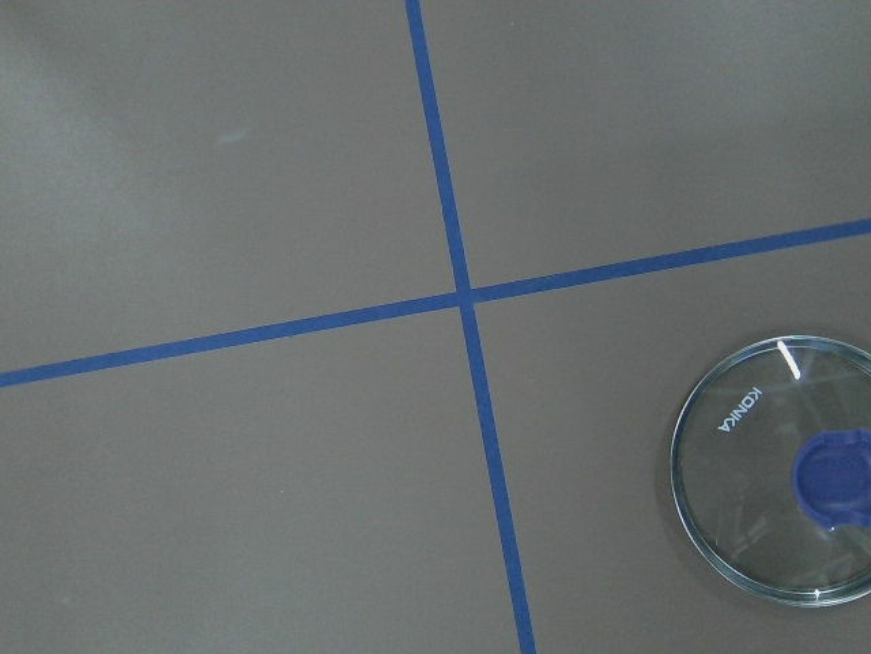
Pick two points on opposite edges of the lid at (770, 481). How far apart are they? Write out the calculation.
Real size: about 16.9 cm
Edge pixels: (770, 339), (770, 597)
Size in pixels = 597 - 339 = 258 px
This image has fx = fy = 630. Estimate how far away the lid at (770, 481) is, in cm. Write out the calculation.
Distance from the camera = focal length * real size / size in pixels = 630 * 16.9 / 258 = 41.3 cm
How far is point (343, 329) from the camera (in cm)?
44.6
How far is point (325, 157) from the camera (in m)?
0.456
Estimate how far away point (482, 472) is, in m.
0.435
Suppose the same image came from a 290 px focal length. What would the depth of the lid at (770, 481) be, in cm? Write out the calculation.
Distance from the camera = focal length * real size / size in pixels = 290 * 16.9 / 258 = 19.0 cm
